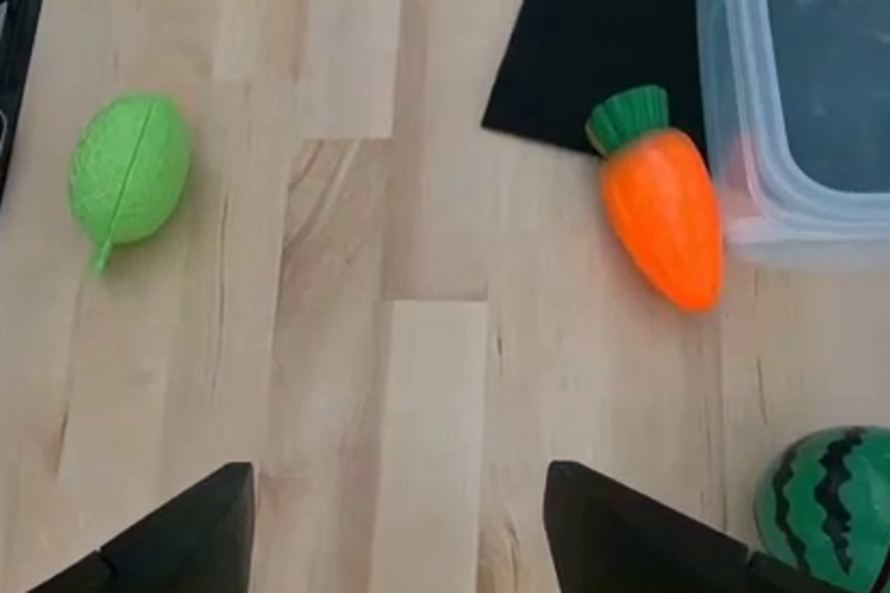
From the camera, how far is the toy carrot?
0.258 metres
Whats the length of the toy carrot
0.088 metres
